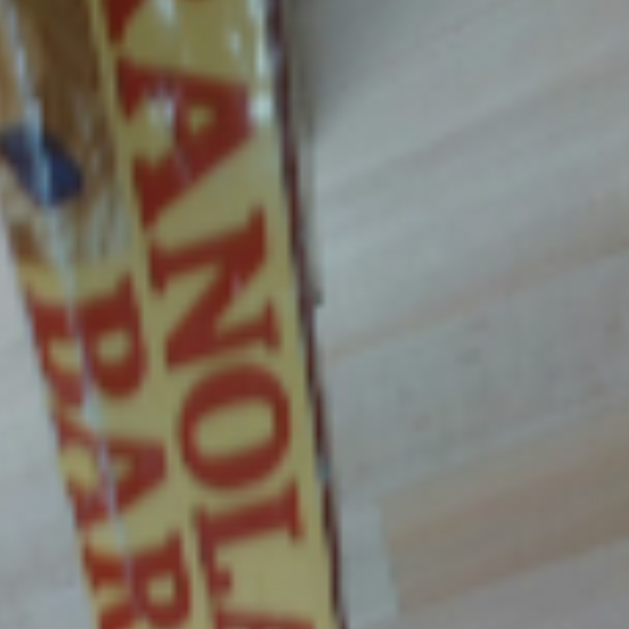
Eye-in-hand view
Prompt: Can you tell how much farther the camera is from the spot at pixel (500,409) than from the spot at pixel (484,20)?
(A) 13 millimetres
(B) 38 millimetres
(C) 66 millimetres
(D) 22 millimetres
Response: B

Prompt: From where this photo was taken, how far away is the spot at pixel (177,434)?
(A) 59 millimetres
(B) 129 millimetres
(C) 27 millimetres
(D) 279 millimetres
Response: B

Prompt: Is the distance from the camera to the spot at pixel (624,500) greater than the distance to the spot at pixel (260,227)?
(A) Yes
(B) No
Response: A

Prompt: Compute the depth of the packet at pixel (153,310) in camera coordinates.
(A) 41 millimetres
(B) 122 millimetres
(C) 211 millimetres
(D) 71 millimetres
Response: B

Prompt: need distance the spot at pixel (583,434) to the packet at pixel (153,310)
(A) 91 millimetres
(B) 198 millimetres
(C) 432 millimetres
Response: B

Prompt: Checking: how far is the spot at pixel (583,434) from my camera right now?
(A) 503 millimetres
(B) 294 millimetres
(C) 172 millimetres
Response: B

